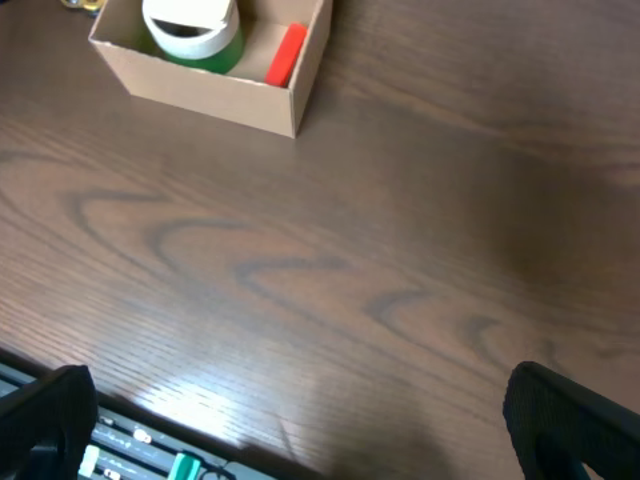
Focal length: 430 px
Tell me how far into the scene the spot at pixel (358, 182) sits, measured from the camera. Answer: roughly 45.6 cm
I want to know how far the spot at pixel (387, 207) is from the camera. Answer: roughly 45.1 cm
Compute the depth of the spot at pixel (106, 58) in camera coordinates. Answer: roughly 39.2 cm
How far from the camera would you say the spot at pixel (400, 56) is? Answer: roughly 48.5 cm
